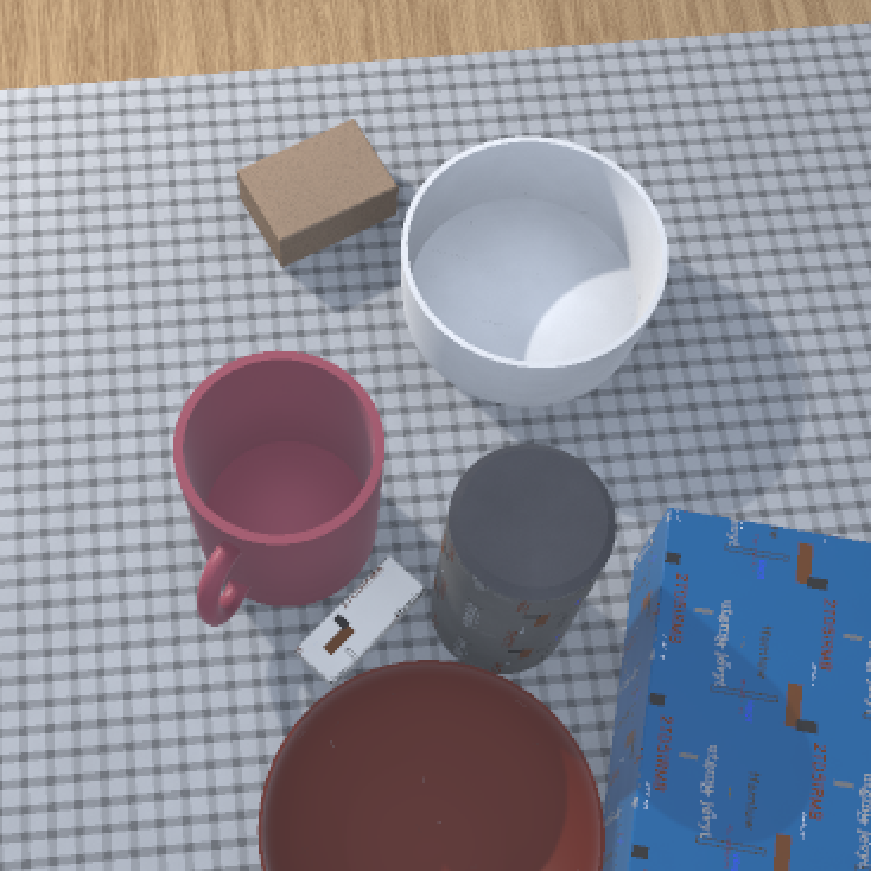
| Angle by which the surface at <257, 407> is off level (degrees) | 89 degrees |
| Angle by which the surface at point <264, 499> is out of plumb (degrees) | 90 degrees |
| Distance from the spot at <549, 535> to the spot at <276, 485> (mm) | 175 mm |
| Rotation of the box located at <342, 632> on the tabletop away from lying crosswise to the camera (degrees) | 48 degrees |
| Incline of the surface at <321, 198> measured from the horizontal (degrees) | 0 degrees |
